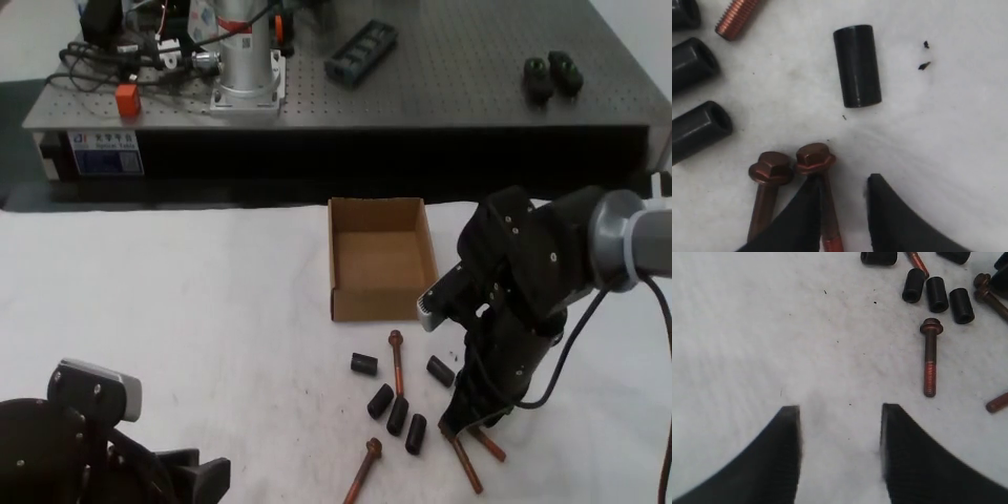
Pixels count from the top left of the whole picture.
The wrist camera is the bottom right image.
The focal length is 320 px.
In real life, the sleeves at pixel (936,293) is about 0.04 meters long.
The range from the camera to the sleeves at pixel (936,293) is 0.31 meters.
